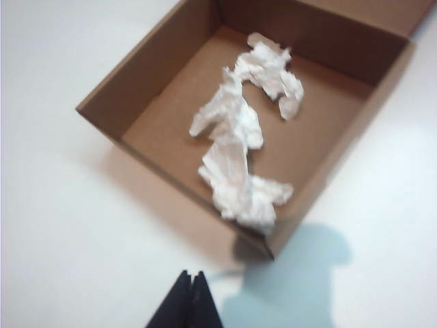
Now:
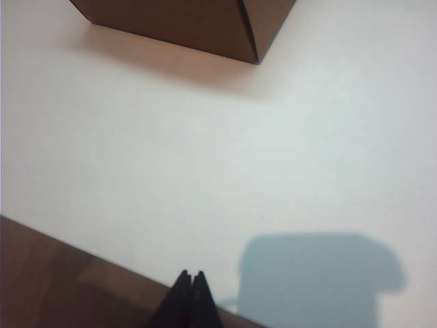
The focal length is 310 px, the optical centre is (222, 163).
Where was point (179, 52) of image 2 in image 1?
[199, 215]
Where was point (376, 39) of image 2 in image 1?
[390, 277]
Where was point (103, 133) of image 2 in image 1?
[111, 287]
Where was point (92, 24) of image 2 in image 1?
[114, 145]
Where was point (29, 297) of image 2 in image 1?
out of view
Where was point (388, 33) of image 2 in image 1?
[402, 275]
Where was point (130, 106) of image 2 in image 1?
[142, 264]
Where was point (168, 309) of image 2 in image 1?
on the gripper
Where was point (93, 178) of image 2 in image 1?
out of view
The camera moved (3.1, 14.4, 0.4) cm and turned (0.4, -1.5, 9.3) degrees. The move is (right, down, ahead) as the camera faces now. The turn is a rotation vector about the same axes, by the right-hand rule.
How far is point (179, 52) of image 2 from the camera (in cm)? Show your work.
Same point in image 1: (199, 215)
Lens distortion: small
Without the rotation = (199, 215) rotated by (-0.4, 1.5, -9.3) degrees = (216, 220)
Parallax in y = 220 − 52 = 168 px
Pixels from centre = 220 − 163 = 57 px
Depth = (focal length × move down − pixels from centre × move ahead) / parallax = (310 × 14.4 − 57 × 0.4) / 168 = (4464 − 22.8) / 168 = 4441.2 / 168 = 26.4 cm
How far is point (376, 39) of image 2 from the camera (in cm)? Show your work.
Same point in image 1: (390, 277)
Lens distortion: small
Without the rotation = (390, 277) rotated by (-0.4, 1.5, -9.3) degrees = (418, 251)
Parallax in y = 251 − 39 = 212 px
Pixels from centre = 251 − 163 = 88 px
Depth = (focal length × move down − pixels from centre × move ahead) / parallax = (310 × 14.4 − 88 × 0.4) / 212 = (4464 − 35.2) / 212 = 4428.8 / 212 = 20.9 cm
